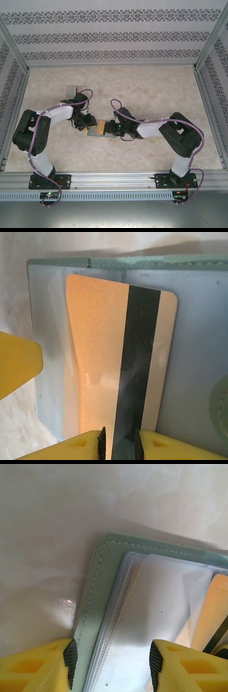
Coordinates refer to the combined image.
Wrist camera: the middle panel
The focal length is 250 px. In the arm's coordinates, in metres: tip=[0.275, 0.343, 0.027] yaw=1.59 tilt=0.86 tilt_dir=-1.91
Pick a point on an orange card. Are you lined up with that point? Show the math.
Orange card: at (100, 359)
Going straight down, the gripper lands at: (124, 440)
Gap right in the image ≈ -0.013 m
Gap up in the image ≈ 0.030 m
Image right, in the arm's axes = (cos(yaw), sin(yaw)) = (cos(1.59), sin(1.59)) = (-0.019, 1.000)
Image up, in the arm's axes = (-sin(yaw), cos(yaw)) = (-1.000, -0.019)
Move = gap right × image right + gap up × image up = -0.013 × (-0.019, 1.000) + 0.030 × (-1.000, -0.019) = (-0.030, -0.014) m
Goal = tip + move = (0.275, 0.343) + (-0.030, -0.014) = (0.245, 0.329) m
Length of the move = √((-0.030)² + (-0.014)²) = 0.033 m
Lined up (within 0.02 m)? 0.033 ≥ 0.02, so no
